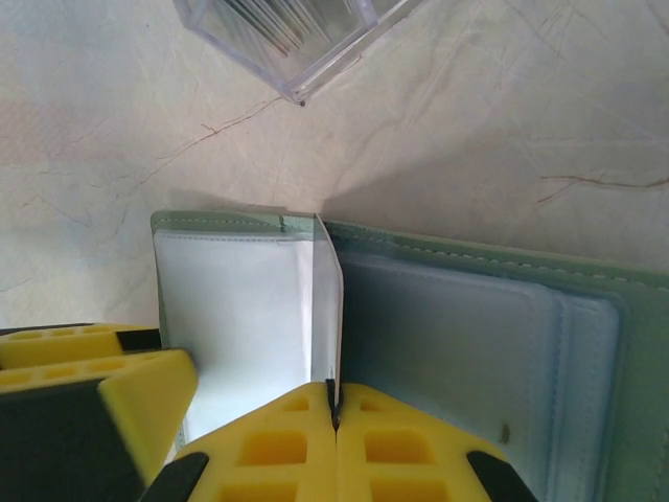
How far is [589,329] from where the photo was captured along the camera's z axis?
79mm

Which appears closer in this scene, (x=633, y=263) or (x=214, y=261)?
(x=633, y=263)

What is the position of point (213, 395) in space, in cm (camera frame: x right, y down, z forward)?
(-4.3, 5.4, 15.3)

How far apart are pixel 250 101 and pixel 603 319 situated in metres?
0.11

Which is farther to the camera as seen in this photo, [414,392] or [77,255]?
[77,255]

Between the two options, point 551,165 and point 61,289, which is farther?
point 61,289

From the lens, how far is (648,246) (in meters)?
0.08

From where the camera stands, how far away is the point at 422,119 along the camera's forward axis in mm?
98

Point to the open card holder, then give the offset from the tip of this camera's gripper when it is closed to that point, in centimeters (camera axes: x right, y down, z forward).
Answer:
(491, 324), offset (3.4, -1.9, -0.3)

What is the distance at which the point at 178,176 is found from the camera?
0.16 meters

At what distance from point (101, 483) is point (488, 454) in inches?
4.06

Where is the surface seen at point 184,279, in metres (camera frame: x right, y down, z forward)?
(-0.050, 0.009, 0.143)

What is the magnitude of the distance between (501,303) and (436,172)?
1.34 inches

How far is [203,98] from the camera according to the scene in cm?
14.0

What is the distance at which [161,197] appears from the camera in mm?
167

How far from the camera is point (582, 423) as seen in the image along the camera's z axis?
0.270ft

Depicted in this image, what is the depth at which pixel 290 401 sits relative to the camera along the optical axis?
0.08 metres

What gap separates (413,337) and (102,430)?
0.09 meters
